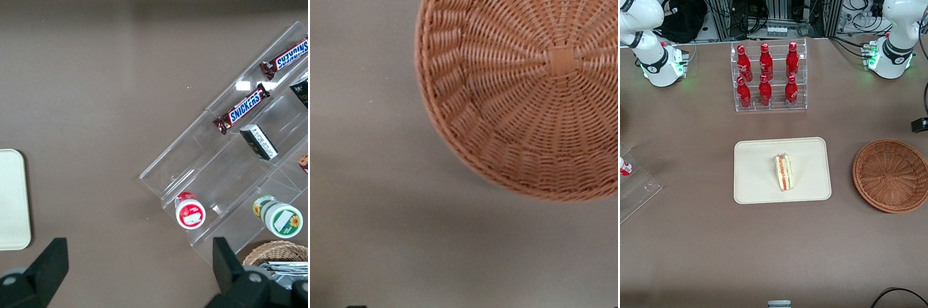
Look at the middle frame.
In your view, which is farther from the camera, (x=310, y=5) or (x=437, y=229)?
(x=437, y=229)

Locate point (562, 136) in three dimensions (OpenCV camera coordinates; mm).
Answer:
(112, -21, 462)

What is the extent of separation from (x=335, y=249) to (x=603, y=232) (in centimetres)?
37.5

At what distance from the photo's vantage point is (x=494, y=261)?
0.560 m

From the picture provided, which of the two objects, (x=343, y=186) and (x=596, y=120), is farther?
(x=343, y=186)

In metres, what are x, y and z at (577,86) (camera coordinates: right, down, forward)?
(0.123, -0.072, 0.438)

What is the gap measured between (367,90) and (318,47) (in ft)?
0.225

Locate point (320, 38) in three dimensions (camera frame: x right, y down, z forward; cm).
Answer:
(-15.9, -12.8, 50.1)

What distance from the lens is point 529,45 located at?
1.425ft

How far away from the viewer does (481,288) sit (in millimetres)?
582

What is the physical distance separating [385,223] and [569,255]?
0.252 metres

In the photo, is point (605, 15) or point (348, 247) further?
point (348, 247)

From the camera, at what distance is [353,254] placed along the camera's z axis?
0.609m

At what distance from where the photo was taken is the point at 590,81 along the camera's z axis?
432 millimetres

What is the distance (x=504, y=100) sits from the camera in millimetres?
462

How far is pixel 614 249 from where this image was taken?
51.2 cm

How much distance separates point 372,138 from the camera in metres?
0.533

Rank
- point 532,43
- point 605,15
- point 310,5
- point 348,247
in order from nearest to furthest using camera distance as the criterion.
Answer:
point 605,15 → point 532,43 → point 310,5 → point 348,247

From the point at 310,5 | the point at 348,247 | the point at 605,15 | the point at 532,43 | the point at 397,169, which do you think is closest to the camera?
the point at 605,15

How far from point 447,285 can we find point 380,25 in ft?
1.164

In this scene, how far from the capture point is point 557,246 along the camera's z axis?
529 mm

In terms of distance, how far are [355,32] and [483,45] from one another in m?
0.148

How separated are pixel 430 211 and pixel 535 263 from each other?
15.8 centimetres
